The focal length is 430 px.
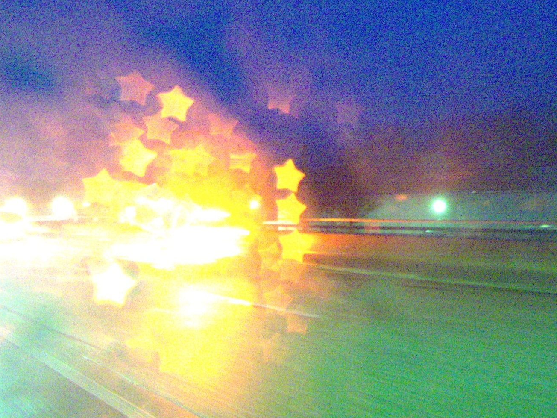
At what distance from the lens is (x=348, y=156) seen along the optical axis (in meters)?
42.6

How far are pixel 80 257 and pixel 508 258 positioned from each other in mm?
12867

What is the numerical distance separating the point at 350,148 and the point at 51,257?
105ft

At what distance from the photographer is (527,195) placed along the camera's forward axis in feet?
190

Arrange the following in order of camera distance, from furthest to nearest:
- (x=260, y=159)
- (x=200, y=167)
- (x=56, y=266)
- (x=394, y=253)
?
(x=200, y=167)
(x=260, y=159)
(x=56, y=266)
(x=394, y=253)

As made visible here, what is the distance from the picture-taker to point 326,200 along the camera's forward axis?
42773 millimetres

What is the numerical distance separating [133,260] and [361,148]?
35.2m

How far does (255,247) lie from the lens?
31.7 feet

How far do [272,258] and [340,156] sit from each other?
32066mm

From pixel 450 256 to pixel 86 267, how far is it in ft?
30.6

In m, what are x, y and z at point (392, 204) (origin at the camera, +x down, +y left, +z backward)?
(-0.61, -17.34, -63.41)

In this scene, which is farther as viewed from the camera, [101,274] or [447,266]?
[101,274]

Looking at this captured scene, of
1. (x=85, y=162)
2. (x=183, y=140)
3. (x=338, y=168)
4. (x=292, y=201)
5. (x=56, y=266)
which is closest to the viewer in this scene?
(x=56, y=266)

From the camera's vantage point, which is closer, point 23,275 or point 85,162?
point 23,275

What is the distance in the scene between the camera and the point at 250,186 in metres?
58.0

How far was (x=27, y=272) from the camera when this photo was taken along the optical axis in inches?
429

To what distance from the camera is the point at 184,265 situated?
9.27 metres

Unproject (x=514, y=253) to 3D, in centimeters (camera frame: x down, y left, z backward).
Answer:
(74, -409, -711)

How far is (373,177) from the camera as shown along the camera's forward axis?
40.2 metres

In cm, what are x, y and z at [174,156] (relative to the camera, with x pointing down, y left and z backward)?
(-249, 501, -2110)

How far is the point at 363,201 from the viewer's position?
41.8 meters

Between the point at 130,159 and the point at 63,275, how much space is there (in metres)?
9.98

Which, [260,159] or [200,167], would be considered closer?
[260,159]
